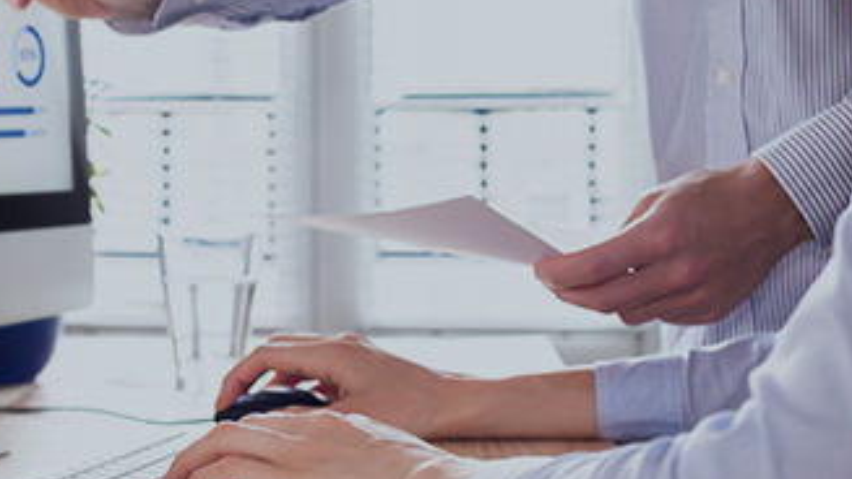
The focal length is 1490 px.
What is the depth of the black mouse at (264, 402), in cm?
118.9
